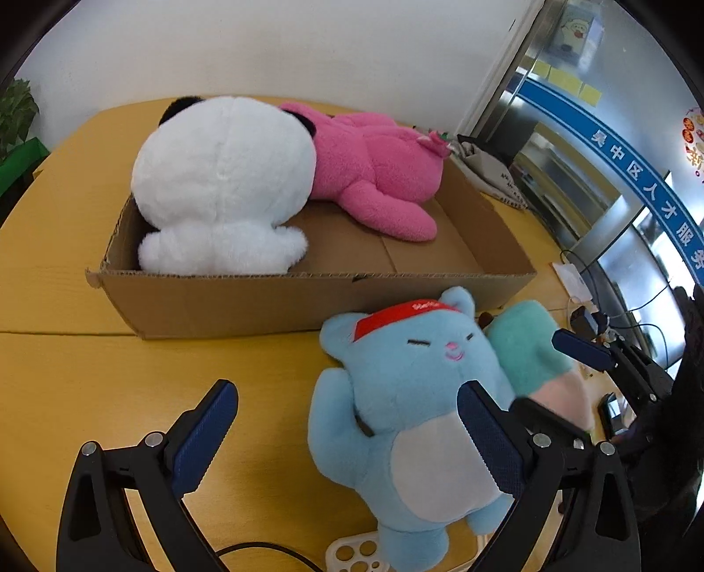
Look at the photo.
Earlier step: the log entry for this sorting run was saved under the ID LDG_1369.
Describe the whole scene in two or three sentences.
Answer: An open cardboard box on a yellow table holds a white plush with black ears and a pink plush. In front of it are a light blue plush with a red band on its head and a teal and pink soft item, with black gripper fingers reaching in from the bottom. Behind the table are a white wall and, on the right, a glass area with a blue strip of Chinese writing.
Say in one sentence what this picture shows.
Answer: A robot gripper is over a yellow table with plush toys, some of them lying in an open cardboard box.
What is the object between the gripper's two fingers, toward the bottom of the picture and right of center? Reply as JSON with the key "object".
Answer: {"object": "light blue plush toy with a red headband"}
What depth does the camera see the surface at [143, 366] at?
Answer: approx. 17.3 cm
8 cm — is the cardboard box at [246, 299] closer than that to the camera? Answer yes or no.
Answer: no
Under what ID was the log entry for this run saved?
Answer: LDG_1369
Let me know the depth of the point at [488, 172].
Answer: approx. 62.7 cm
